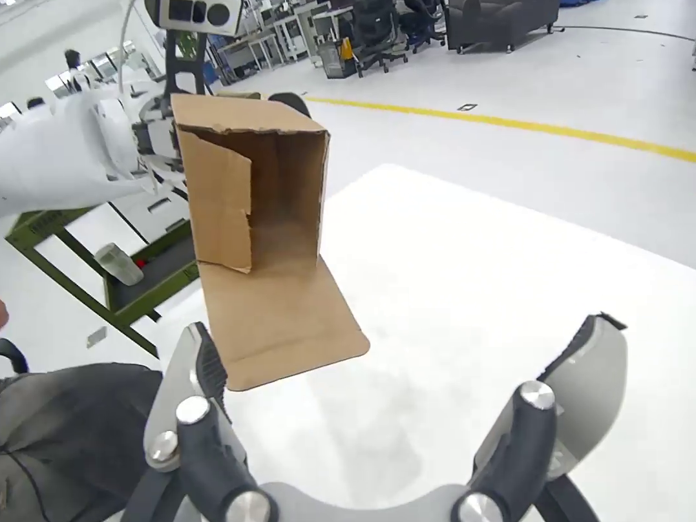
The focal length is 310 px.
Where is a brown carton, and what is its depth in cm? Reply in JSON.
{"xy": [280, 316], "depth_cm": 18.3}
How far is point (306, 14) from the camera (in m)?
3.800
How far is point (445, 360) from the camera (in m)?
0.360
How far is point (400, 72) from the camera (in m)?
3.460
